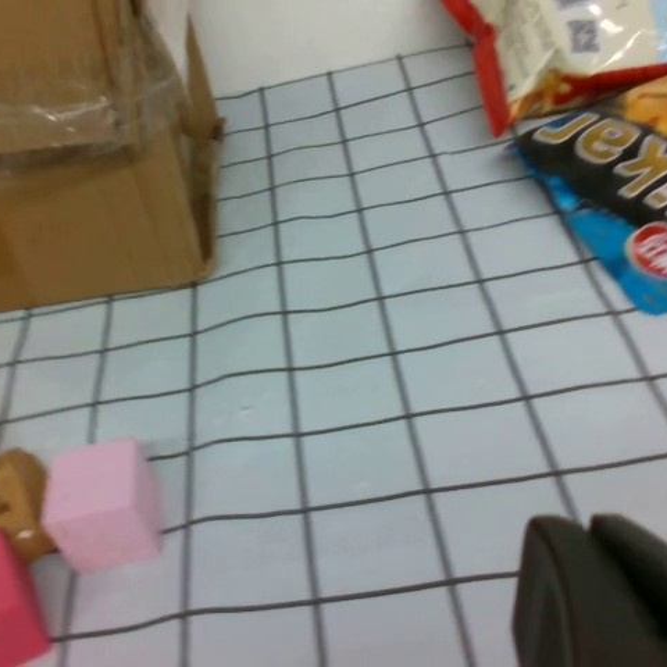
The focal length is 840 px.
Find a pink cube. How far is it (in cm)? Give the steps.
Pixel: (102, 513)
Edges: (86, 446), (113, 565)
Size in pixels = sqrt((113 - 86)^2 + (565 - 446)^2) = 122 px
Real size: about 4.9 cm
Distance from the camera = focal length * real size / size in pixels = 840 * 4.9 / 122 = 33.7 cm
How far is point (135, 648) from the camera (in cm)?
31.7
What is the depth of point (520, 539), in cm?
31.8
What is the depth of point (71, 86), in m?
0.366
